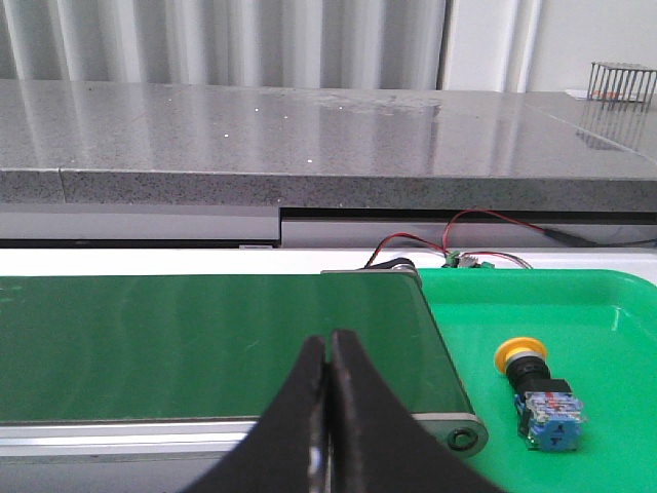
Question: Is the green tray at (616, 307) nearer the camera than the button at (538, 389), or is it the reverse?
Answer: button

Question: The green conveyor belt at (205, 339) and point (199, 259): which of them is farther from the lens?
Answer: point (199, 259)

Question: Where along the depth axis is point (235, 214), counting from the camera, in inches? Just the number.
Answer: 22.6

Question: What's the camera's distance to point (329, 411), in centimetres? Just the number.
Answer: 8.7

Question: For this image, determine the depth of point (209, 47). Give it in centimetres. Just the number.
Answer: 109.2

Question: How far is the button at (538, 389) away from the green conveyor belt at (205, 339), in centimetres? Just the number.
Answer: 21.9

